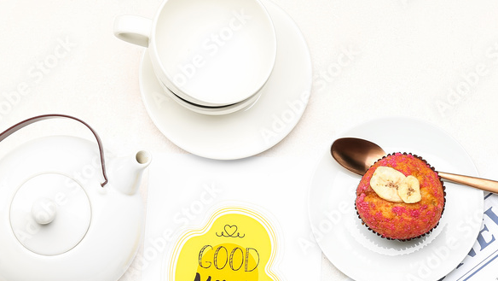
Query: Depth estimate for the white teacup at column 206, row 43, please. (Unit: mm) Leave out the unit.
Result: 651
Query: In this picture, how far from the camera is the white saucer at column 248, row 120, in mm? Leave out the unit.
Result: 658
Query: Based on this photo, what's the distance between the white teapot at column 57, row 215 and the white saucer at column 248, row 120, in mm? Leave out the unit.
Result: 184
